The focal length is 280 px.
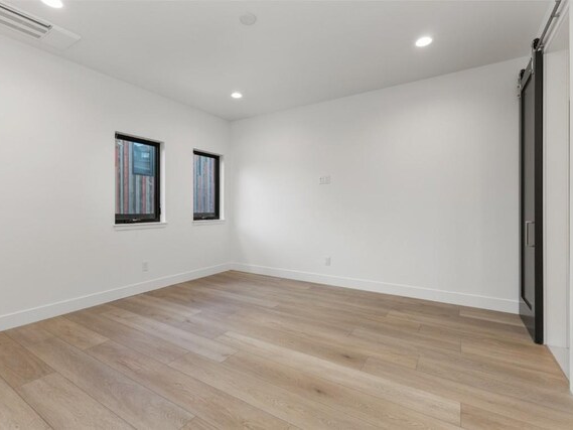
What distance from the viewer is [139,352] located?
2.14 meters

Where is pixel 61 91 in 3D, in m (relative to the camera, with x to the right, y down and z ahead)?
(-2.35, -1.30, 2.90)

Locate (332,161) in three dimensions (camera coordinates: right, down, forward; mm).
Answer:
(665, -773, 4118)

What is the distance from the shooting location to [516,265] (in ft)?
10.00

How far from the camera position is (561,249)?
88.3 inches

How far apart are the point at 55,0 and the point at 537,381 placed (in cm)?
429

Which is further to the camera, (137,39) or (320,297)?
(320,297)

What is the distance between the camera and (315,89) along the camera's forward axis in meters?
3.74

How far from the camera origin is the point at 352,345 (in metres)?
2.31

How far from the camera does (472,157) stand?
3235 mm

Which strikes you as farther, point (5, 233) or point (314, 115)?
point (314, 115)

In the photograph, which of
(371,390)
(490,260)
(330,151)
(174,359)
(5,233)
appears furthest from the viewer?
(330,151)

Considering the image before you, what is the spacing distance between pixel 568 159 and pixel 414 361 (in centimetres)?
192

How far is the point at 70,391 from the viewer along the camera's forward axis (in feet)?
5.48

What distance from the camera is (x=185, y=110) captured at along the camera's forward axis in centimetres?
424

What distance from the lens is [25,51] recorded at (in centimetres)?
264

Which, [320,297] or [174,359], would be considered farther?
[320,297]

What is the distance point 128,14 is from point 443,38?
2756mm

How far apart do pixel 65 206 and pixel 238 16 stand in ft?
8.40

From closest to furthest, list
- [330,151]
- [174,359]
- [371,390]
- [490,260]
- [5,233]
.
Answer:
[371,390], [174,359], [5,233], [490,260], [330,151]

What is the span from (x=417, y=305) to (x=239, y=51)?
11.0 feet

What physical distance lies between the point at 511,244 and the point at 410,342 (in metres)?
1.70

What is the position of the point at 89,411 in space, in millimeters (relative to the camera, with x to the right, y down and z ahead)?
(-1073, 1066, 1509)
